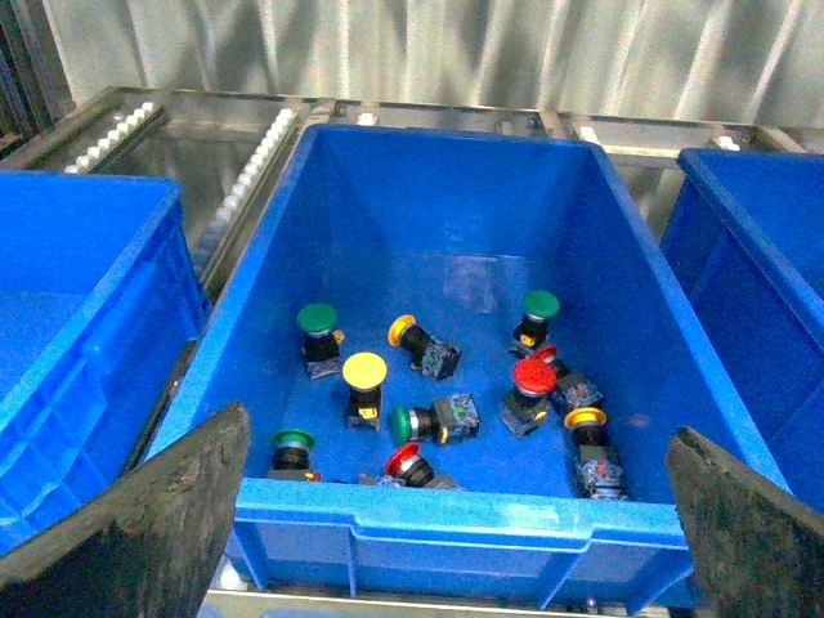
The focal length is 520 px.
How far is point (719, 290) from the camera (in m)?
0.511
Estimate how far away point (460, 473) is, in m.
0.458
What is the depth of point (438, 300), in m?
0.655
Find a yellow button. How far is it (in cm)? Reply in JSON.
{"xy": [365, 372], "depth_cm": 46.5}
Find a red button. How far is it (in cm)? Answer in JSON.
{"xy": [532, 375], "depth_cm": 47.0}
